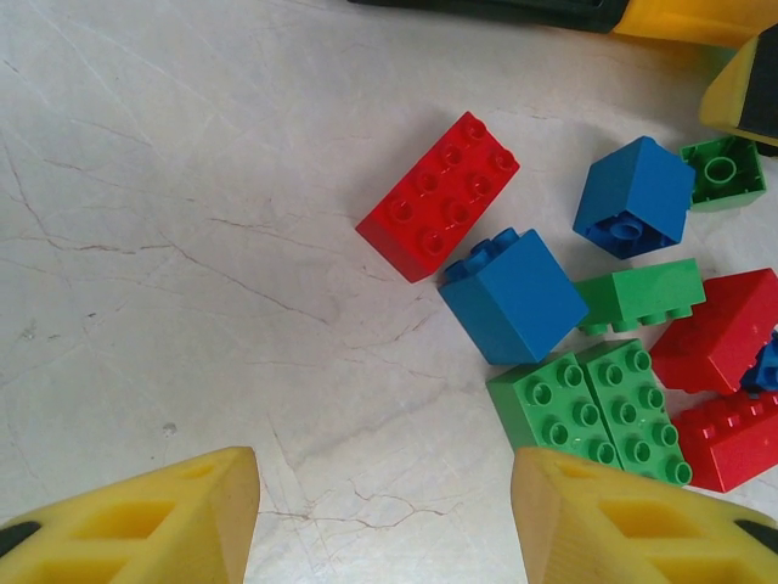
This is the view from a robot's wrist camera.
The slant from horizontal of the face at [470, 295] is 90°.
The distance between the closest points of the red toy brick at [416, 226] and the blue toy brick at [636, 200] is 46 millimetres.
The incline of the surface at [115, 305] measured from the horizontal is 0°.
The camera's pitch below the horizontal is 67°.
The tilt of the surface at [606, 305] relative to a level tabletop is 90°.
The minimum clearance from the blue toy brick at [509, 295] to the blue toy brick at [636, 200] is 44 millimetres.
